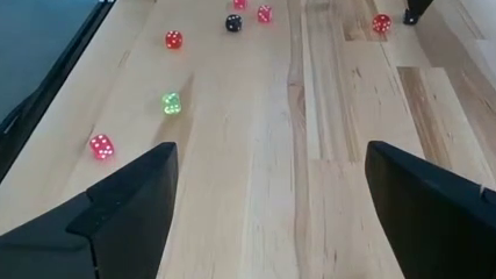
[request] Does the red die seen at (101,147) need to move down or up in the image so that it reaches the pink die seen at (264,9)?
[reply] up
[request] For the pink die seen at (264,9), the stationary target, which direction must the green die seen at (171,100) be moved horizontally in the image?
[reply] right
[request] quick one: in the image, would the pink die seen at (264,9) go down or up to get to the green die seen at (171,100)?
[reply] down
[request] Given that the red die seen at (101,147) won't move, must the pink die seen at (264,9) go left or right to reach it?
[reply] left
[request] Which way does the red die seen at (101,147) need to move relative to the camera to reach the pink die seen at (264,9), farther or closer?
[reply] farther
